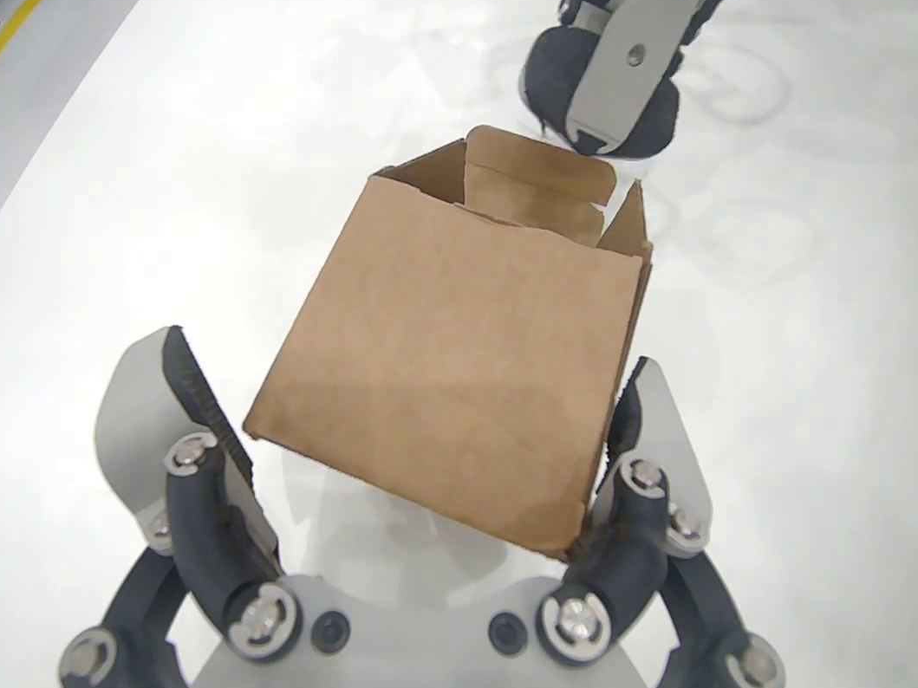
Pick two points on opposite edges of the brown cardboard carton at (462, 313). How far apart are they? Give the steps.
Actual size ≈ 8.1 cm
Edge pixels: (327, 258), (619, 377)
Apparent size = √((619 − 327)² + (377 − 258)²) = 315 px
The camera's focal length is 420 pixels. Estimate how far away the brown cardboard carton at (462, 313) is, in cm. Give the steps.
Depth = focal length × actual size ÷ apparent size = 420 × 8.1 ÷ 315 = 10.8 cm
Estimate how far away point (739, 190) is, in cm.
21.4
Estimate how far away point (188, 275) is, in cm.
20.6
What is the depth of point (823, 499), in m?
0.16
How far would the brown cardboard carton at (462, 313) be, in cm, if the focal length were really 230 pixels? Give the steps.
Depth = focal length × actual size ÷ apparent size = 230 × 8.1 ÷ 315 = 5.9 cm
